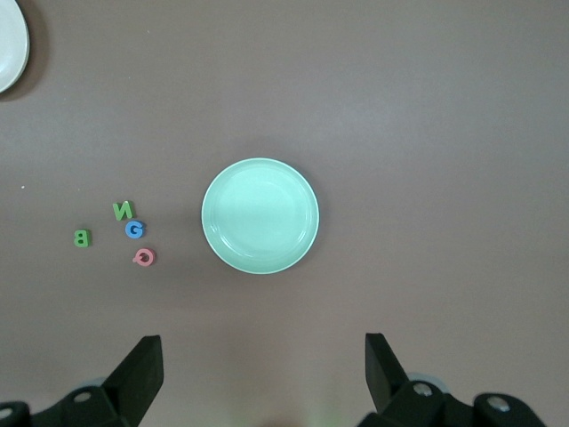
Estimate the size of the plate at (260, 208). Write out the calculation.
Actual size ≈ 19.7 cm
Edges: (202, 216), (318, 216)
Size in the image = 318 − 202 = 116 px
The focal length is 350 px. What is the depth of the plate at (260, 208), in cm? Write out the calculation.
Depth = focal length × actual size / size in the image = 350 × 19.7 / 116 = 59.4 cm
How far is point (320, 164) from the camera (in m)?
0.588
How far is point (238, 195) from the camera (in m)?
0.596
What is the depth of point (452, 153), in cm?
57.8
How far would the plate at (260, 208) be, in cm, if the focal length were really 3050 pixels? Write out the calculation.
Depth = focal length × actual size / size in the image = 3050 × 19.7 / 116 = 518.0 cm
